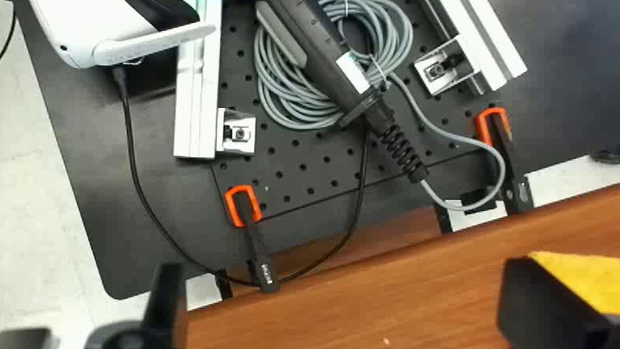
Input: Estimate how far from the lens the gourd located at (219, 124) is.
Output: I don't see the gourd anywhere in the frame.
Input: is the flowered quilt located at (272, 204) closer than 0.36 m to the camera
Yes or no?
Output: I can't tell, because I don't see any flowered quilt.
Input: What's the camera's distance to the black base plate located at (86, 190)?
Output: 0.569 m
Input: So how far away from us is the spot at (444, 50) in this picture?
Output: 0.591 m
